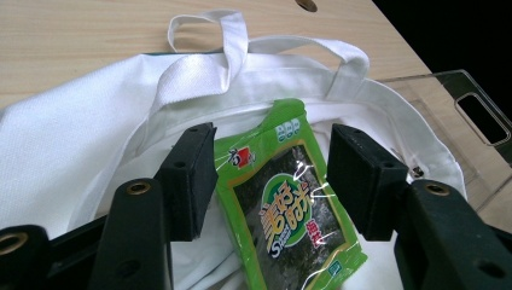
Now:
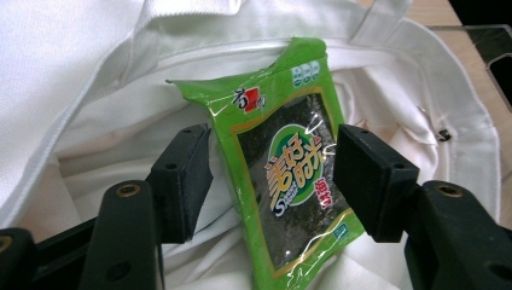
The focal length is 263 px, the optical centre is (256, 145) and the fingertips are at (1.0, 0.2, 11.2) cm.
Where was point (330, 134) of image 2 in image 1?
[315, 179]
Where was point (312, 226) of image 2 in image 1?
[307, 265]
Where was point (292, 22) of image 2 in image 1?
[274, 88]
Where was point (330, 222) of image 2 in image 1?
[324, 261]
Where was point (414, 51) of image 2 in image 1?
[380, 102]
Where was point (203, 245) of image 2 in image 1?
[209, 289]
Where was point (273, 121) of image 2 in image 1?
[263, 173]
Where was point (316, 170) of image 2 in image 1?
[306, 213]
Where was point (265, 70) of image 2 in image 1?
[253, 131]
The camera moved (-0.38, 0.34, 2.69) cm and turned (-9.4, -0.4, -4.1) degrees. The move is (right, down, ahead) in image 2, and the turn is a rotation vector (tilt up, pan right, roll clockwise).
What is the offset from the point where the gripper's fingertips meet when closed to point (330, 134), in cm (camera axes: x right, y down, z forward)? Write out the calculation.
Match in image 1: (315, 179)
Lens distortion: small
Without the rotation = (315, 179) rotated by (9.4, 0.4, 4.1) degrees = (315, 140)
Parallax in x = 315 - 330 = -15 px
Pixels from centre = 315 - 256 = 59 px
Depth = (focal length * move right - pixels from centre * move ahead) / parallax = (263 * (-0.38) - 59 * 2.69) / (-15) = (-99.94 - 158.71) / (-15) = -258.65 / (-15) = 17.2 cm
Right of the camera = (x - centre x) * depth / focal length = (330 - 256) * 17.2 / 263 = 4.8 cm
Down from the camera = (y - centre y) * depth / focal length = (134 - 145) * 17.2 / 263 = -0.7 cm
From the fingertips = (right, down, depth) - fingertips = (4.8, -0.7, 17.2) - (1.0, 0.2, 11.2) = (3.8, -0.9, 6.0) cm
Between the fingers? no
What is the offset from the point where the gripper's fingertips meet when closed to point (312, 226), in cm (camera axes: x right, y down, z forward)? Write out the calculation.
Match in image 1: (307, 265)
Lens distortion: small
Without the rotation = (307, 265) rotated by (9.4, 0.4, 4.1) degrees = (299, 219)
Parallax in x = 299 - 312 = -13 px
Pixels from centre = 299 - 256 = 43 px
Depth = (focal length * move right - pixels from centre * move ahead) / parallax = (263 * (-0.38) - 43 * 2.69) / (-13) = (-99.94 - 115.67) / (-13) = -215.61 / (-13) = 16.6 cm
Right of the camera = (x - centre x) * depth / focal length = (312 - 256) * 16.6 / 263 = 3.5 cm
Down from the camera = (y - centre y) * depth / focal length = (226 - 145) * 16.6 / 263 = 5.1 cm
From the fingertips = (right, down, depth) - fingertips = (3.5, 5.1, 16.6) - (1.0, 0.2, 11.2) = (2.5, 4.9, 5.4) cm
Between the fingers? no
